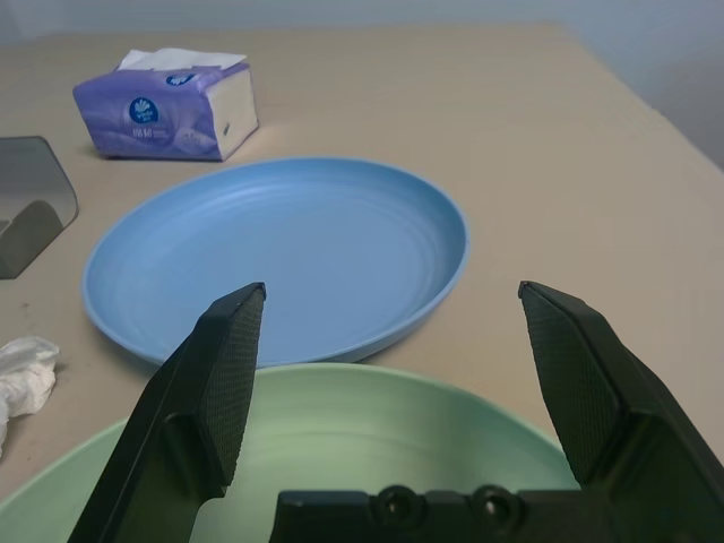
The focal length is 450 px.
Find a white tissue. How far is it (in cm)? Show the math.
Position in the image: (164, 59)
Opposite edges: (123, 58), (243, 58)
Size in the image = 243 − 123 = 120 px
Actual size ≈ 11.6 cm
Depth = focal length × actual size / size in the image = 450 × 11.6 / 120 = 43.5 cm
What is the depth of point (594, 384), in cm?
8.7
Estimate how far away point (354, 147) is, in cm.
39.9
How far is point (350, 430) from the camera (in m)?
0.164
